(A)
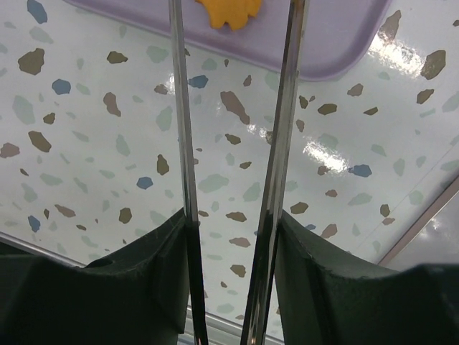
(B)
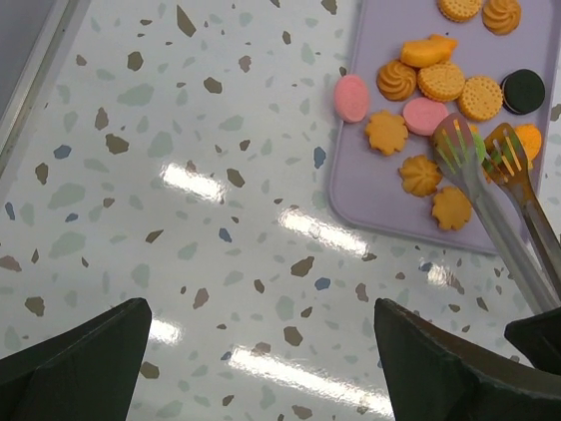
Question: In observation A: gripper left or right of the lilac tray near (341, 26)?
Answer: Left

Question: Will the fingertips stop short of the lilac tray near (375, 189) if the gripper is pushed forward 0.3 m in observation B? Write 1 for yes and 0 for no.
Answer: 0

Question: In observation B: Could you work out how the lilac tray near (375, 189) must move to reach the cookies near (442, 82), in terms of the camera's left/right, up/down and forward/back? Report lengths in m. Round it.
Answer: 0.07 m to the right, 0.11 m up, 0.01 m back

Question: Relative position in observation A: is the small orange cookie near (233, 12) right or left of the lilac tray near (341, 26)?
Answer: Left

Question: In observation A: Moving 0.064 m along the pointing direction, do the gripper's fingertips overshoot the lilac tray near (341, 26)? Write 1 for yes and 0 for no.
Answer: 0

